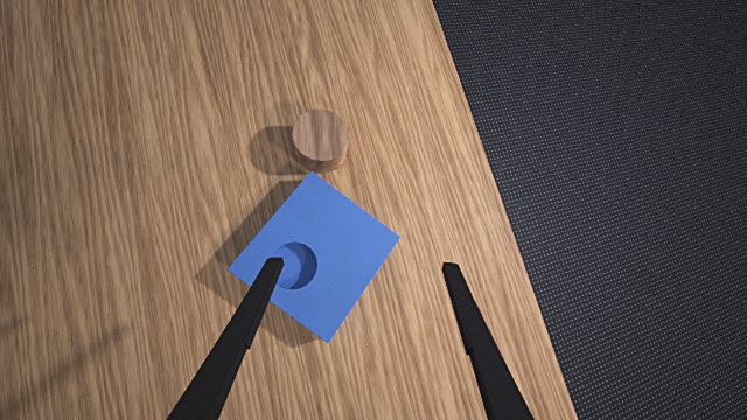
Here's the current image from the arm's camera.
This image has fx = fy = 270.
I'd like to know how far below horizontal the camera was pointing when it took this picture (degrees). roughly 75 degrees
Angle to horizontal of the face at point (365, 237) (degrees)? roughly 0 degrees
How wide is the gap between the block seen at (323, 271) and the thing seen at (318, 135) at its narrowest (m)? roughly 0.007 m
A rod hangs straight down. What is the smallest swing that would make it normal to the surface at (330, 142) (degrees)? roughly 0 degrees
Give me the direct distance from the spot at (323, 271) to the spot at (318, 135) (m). roughly 0.118 m
